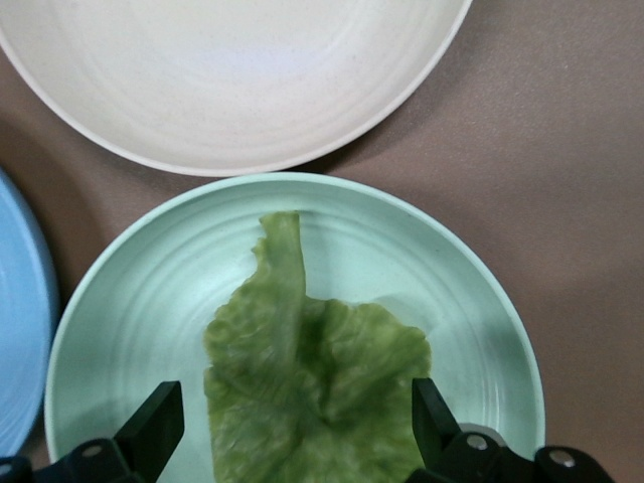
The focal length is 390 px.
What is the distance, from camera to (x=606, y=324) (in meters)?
0.165

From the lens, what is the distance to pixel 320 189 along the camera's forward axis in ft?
0.479

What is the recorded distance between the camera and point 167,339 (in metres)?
0.175

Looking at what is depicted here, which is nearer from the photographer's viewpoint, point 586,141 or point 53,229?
point 586,141

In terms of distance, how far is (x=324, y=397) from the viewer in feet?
0.529

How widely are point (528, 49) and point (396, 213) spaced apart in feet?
0.304

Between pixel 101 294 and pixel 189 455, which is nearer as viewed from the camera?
pixel 101 294

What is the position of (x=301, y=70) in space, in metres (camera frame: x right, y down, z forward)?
(-0.010, -0.072, 0.162)

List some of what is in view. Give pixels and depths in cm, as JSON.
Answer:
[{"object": "crinkled green lettuce leaf", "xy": [312, 377], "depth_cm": 16.2}, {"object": "cream plate", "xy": [230, 81], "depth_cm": 16.5}]

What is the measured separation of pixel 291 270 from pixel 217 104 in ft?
0.257

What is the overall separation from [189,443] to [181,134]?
0.139 meters

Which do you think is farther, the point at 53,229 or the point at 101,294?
the point at 53,229

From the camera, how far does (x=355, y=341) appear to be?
0.518 feet

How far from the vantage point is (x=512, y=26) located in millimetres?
161

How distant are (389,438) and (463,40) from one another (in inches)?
6.67

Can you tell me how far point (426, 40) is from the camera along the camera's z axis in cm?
14.4

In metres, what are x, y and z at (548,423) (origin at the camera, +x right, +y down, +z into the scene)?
(0.098, 0.079, 0.169)

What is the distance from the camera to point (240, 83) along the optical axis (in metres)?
0.164
